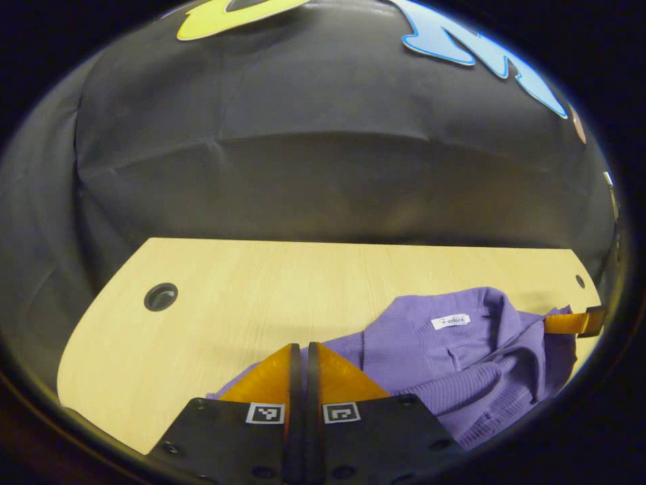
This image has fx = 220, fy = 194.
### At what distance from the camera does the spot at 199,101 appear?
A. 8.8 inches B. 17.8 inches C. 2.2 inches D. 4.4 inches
A.

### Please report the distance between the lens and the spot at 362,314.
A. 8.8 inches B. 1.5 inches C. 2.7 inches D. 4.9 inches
A.

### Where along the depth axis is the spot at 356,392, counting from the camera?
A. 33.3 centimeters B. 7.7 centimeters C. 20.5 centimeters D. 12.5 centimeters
B.

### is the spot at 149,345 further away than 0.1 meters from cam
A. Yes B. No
A.

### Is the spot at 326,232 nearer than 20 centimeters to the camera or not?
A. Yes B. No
B.

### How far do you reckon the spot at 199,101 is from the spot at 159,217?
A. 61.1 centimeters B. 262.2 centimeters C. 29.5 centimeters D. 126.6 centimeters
C.

